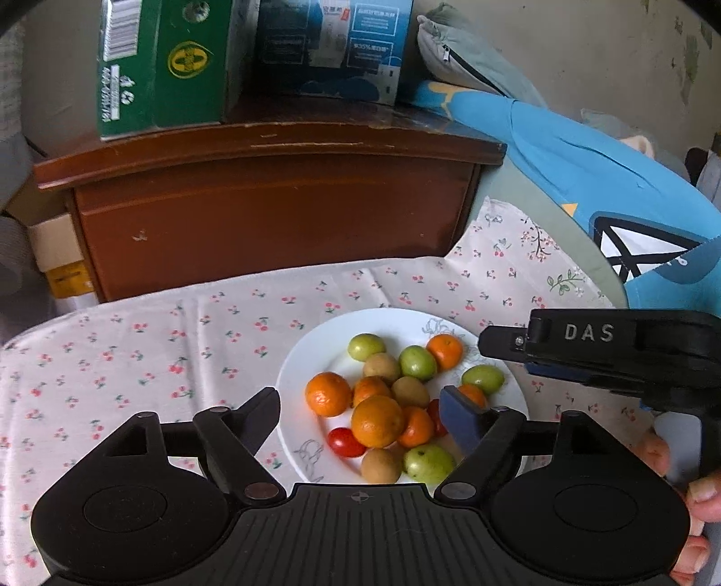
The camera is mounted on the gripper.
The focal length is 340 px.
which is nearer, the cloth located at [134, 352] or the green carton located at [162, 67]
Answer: The closer one is the green carton.
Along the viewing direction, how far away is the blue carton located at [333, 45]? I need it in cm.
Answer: About 38.7 centimetres from the camera.
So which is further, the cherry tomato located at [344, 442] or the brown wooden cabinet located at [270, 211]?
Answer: The brown wooden cabinet, it's more distant.
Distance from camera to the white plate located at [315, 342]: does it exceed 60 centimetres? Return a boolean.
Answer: False
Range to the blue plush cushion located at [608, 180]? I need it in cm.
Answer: That's 23.4 centimetres.
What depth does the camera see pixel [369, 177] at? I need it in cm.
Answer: It's 32.3 centimetres away.
